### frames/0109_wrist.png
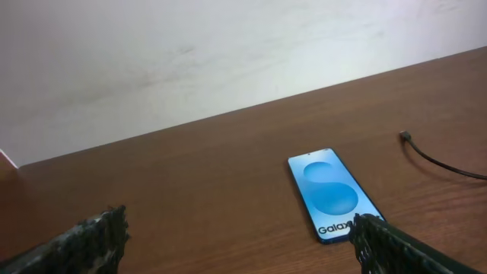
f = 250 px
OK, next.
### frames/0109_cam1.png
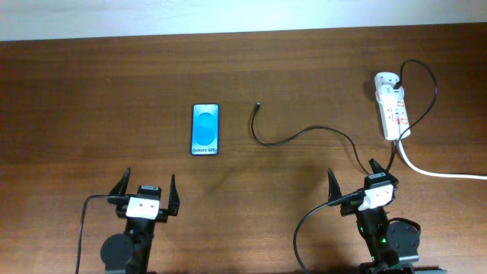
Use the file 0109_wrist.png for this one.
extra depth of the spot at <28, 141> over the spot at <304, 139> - 16.3 centimeters
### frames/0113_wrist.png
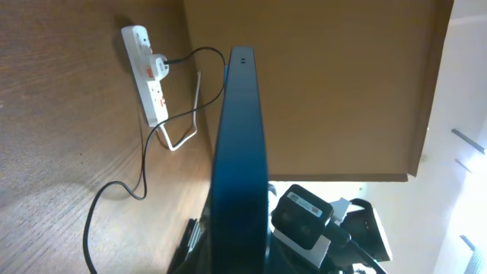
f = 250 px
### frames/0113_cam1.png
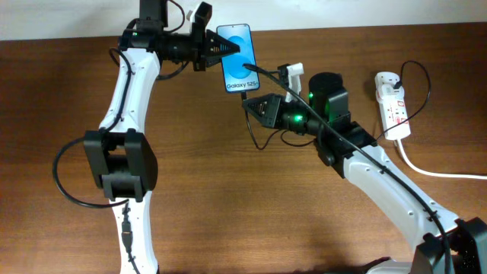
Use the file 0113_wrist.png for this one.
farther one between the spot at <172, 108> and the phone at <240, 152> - the spot at <172, 108>
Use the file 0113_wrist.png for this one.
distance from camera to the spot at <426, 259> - 295.1 centimeters
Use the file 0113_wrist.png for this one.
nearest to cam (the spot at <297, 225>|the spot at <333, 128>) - the spot at <297, 225>
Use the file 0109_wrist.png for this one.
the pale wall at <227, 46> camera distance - 55.8 centimeters
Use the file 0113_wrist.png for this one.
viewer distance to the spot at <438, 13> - 70.5 centimeters
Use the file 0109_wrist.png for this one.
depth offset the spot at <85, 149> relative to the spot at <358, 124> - 19.1 centimeters
